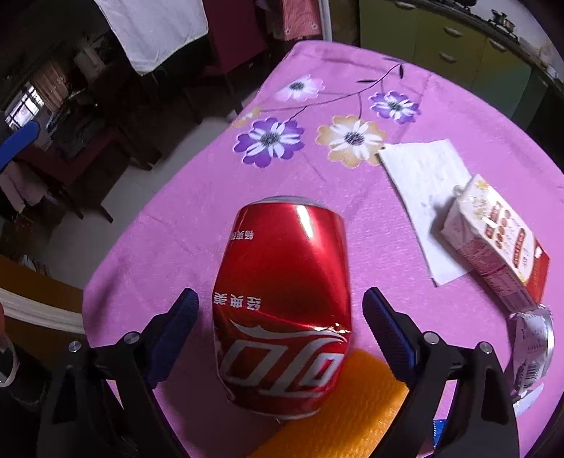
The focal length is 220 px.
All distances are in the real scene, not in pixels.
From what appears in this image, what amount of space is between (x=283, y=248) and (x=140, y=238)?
0.571ft

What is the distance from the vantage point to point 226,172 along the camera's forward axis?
207 millimetres

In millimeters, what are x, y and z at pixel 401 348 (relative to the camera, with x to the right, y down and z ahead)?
(45, 44, 67)

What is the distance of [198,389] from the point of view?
0.13 m

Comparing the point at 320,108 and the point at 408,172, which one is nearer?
the point at 408,172

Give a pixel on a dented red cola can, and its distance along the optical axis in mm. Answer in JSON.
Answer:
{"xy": [286, 255], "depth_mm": 98}

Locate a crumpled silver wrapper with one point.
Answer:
(534, 342)

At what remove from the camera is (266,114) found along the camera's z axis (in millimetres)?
236

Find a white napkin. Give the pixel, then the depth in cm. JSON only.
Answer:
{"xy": [425, 178], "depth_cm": 16.5}

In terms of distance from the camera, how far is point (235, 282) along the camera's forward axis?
97 millimetres

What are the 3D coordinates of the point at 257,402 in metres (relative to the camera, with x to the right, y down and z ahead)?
(-0.011, 0.076, 0.077)

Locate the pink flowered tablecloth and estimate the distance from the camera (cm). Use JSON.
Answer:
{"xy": [192, 218], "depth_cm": 19.2}

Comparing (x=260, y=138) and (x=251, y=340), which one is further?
(x=260, y=138)

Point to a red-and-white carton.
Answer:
(497, 240)

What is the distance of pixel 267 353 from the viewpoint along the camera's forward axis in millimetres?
82

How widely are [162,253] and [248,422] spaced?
159 millimetres

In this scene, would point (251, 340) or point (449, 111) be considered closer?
point (251, 340)

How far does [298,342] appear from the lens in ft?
0.27

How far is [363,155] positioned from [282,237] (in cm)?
13.4

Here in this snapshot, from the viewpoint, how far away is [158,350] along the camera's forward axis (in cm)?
6.4

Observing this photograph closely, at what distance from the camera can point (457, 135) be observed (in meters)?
0.18

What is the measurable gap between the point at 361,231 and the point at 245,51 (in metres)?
1.23
